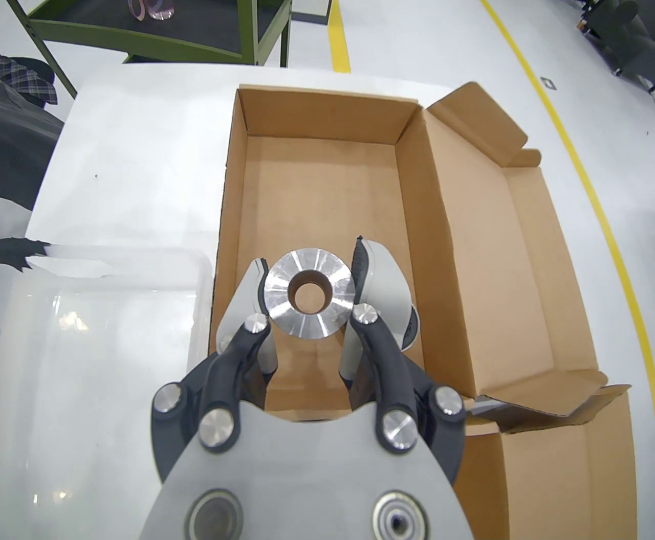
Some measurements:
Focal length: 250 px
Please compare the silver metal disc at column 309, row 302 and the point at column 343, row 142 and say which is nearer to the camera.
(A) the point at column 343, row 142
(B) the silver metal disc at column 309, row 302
B

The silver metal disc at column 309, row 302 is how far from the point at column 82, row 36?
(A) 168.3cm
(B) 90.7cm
B

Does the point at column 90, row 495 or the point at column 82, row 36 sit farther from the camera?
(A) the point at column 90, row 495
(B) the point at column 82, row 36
B

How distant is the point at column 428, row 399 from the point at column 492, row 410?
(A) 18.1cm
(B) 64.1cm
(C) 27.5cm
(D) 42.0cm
A

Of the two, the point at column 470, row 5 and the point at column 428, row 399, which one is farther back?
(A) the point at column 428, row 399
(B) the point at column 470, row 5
B

